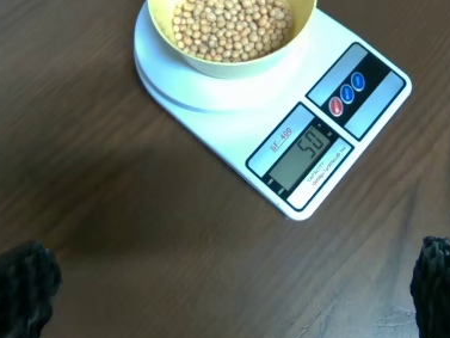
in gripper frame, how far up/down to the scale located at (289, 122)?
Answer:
down by 55 mm
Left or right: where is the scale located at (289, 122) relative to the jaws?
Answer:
right
